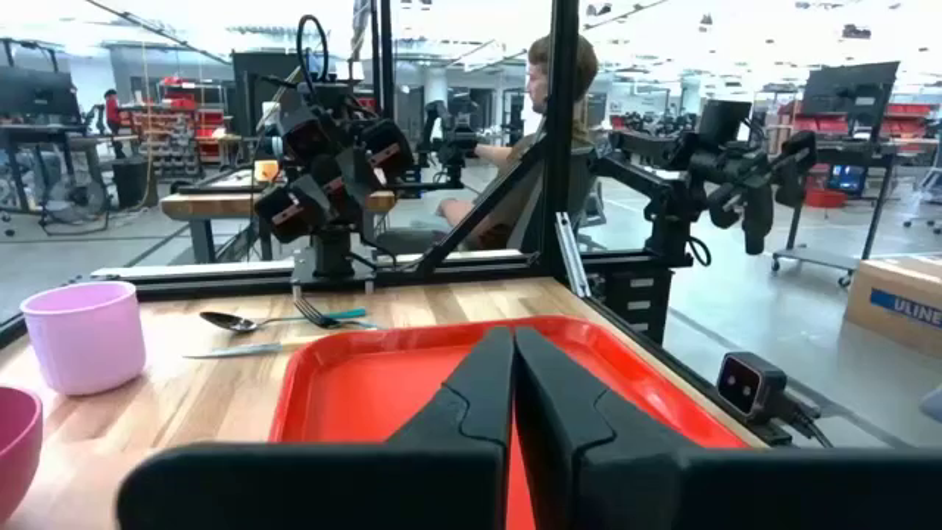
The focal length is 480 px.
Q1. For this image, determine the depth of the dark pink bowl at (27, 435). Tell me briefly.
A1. It's 28 centimetres away.

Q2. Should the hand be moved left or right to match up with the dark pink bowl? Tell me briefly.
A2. That's left.

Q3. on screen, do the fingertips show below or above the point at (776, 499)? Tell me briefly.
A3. In the camera image, the fingertips are above the point at (776, 499).

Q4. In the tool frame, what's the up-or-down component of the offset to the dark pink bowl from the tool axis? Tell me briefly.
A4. The dark pink bowl is 13 centimetres down.

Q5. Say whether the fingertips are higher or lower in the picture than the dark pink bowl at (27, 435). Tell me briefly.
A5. In the picture, the fingertips appear higher than the dark pink bowl at (27, 435).

